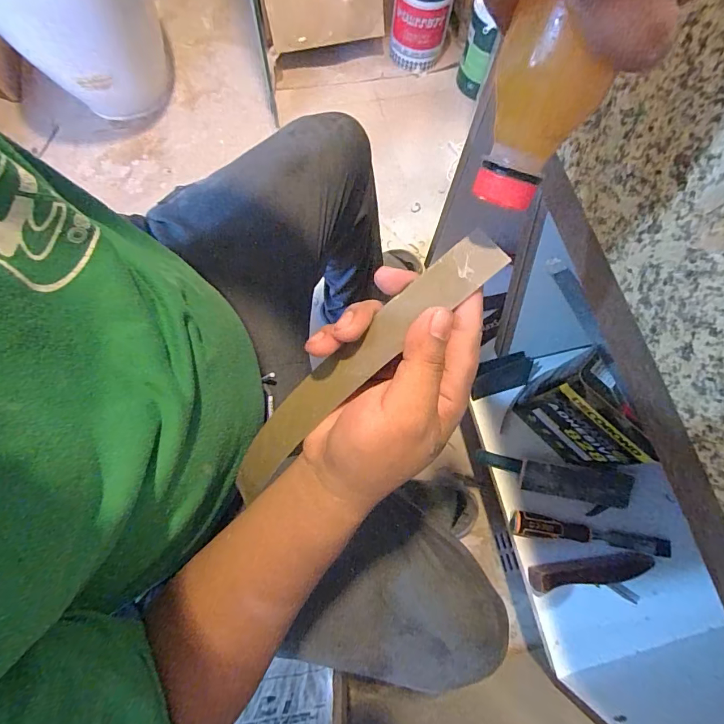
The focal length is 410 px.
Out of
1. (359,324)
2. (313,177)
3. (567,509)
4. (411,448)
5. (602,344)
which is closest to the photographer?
(411,448)

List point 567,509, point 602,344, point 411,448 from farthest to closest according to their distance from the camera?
1. point 567,509
2. point 602,344
3. point 411,448

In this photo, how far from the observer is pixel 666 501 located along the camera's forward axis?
735 mm

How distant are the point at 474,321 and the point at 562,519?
0.638 m

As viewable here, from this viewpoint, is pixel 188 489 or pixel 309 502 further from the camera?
pixel 188 489

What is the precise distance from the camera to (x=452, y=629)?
1.232 feet

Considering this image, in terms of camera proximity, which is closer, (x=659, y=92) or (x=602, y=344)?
(x=659, y=92)

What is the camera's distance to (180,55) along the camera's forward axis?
1.227m

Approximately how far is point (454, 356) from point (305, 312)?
0.276 metres

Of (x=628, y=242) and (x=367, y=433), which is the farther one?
(x=628, y=242)

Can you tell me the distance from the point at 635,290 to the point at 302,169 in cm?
38.6

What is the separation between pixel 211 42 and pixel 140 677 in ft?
5.085

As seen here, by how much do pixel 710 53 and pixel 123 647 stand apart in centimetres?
48.3

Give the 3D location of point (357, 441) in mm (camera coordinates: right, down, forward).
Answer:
(-2, 41, 213)

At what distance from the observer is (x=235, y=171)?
504mm

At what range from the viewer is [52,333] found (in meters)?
0.234

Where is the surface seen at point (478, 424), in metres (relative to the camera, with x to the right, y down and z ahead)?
(0.221, 0.117, 0.777)

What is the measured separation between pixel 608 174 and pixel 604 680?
72.5 cm

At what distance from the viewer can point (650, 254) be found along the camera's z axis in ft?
0.919

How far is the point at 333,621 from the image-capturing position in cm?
37.5

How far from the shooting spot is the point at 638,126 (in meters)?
0.267

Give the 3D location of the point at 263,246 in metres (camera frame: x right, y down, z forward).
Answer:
(-0.116, -0.136, 0.483)

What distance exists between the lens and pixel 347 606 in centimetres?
38.1
